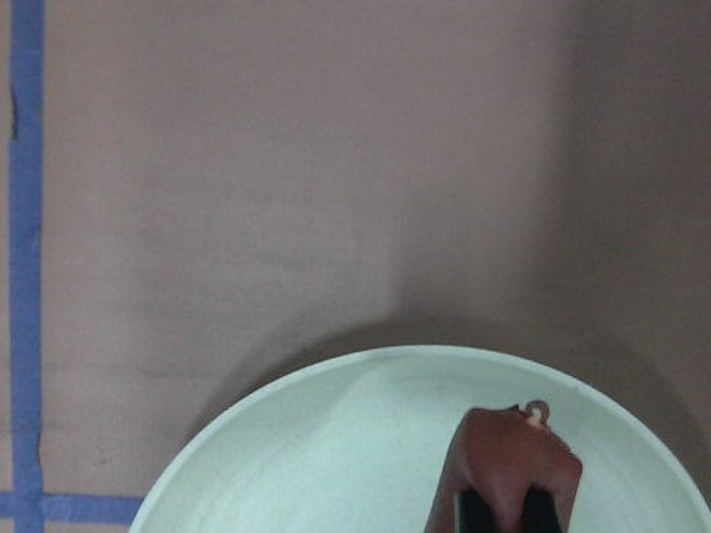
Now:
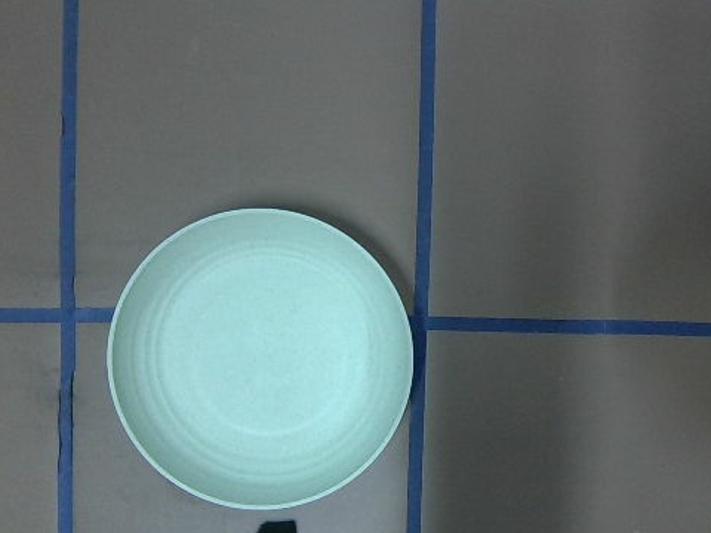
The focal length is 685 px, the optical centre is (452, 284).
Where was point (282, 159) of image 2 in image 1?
[479, 221]
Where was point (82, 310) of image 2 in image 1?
[57, 498]
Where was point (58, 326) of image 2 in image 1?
[9, 525]
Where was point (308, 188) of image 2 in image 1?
[529, 285]
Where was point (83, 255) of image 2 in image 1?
[59, 392]
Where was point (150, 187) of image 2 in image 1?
[199, 263]
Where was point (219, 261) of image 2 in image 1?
[339, 426]
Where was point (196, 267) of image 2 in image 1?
[291, 437]
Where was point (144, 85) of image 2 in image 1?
[192, 40]
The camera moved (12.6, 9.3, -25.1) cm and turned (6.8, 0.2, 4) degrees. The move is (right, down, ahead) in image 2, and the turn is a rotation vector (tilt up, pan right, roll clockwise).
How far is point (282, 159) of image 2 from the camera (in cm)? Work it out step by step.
Match in image 1: (479, 221)
Lens distortion: small
Corrected for the turn = (479, 221) rotated by (-6.8, -0.2, -4) degrees = (475, 301)
Parallax in x = 475 - 282 = 193 px
Pixels from centre = 475 - 452 = 23 px
Depth = (focal length · move right - pixels from centre · move ahead) / parallax = (685 · 12.6 - 23 · (-25.1)) / 193 = (8631 - (-577.3)) / 193 = 9208.3 / 193 = 47.7 cm
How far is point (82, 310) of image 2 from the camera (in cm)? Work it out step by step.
Match in image 1: (57, 498)
Lens distortion: small
Corrected for the turn = (57, 498) rotated by (-6.8, -0.2, -4) degrees = (54, 621)
Parallax in y = 621 - 310 = 311 px
Pixels from centre = 621 - 284 = 337 px
Depth = (focal length · move down - pixels from centre · move ahead) / parallax = (685 · 9.3 - 337 · (-25.1)) / 311 = (6370.5 - (-8458.7)) / 311 = 14829.2 / 311 = 47.7 cm
